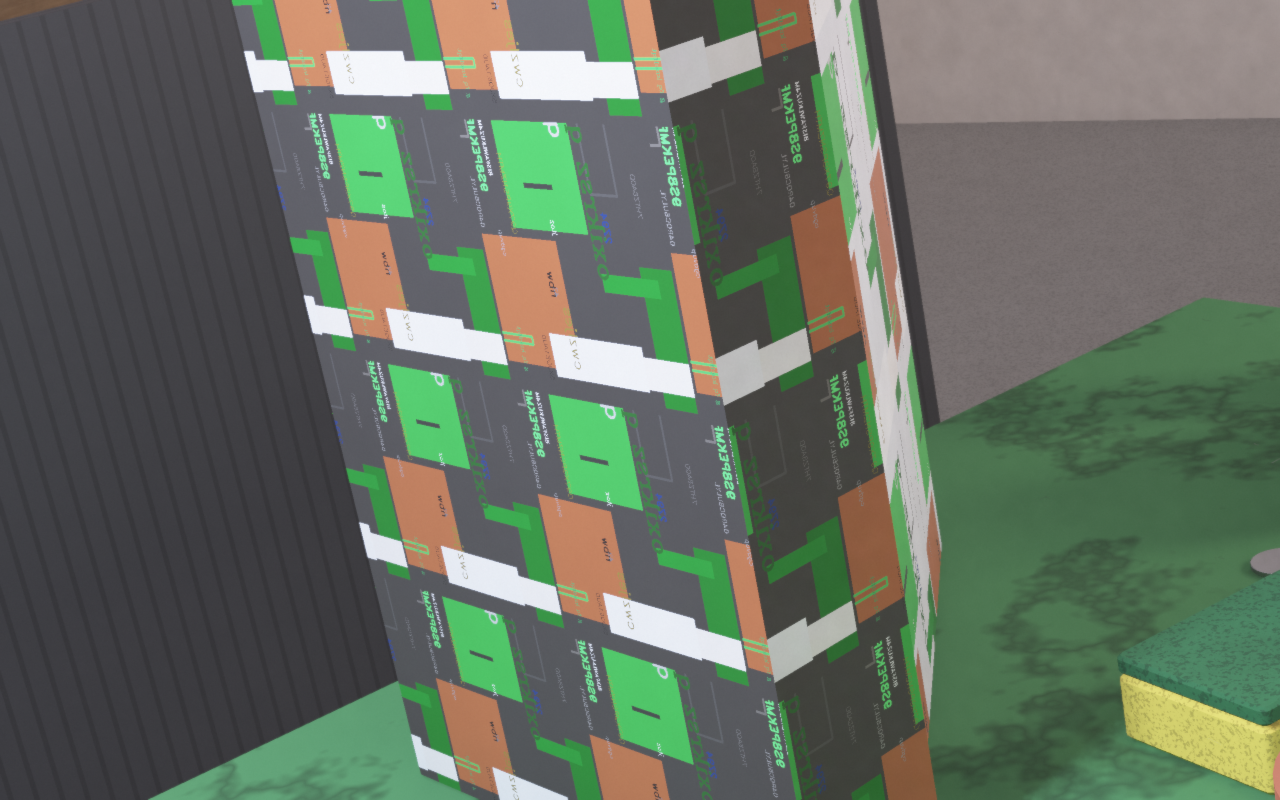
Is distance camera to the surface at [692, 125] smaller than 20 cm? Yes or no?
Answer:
no
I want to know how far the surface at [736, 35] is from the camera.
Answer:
51.8 cm
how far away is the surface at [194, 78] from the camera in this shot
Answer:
93.6 cm
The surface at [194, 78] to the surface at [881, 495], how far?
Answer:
47.5 cm
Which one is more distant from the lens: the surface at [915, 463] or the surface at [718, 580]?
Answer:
the surface at [915, 463]
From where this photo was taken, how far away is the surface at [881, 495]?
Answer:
57.2 cm
